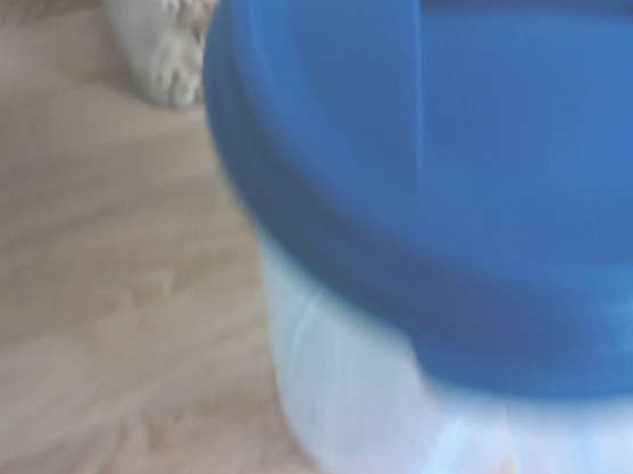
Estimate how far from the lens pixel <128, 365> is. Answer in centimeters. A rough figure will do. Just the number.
31
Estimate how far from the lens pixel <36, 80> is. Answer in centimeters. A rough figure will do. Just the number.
39
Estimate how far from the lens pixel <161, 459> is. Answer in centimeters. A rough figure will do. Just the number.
30
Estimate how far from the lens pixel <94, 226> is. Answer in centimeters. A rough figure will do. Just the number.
35
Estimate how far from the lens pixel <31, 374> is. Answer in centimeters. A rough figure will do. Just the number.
31
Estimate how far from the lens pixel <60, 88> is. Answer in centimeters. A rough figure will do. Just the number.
39
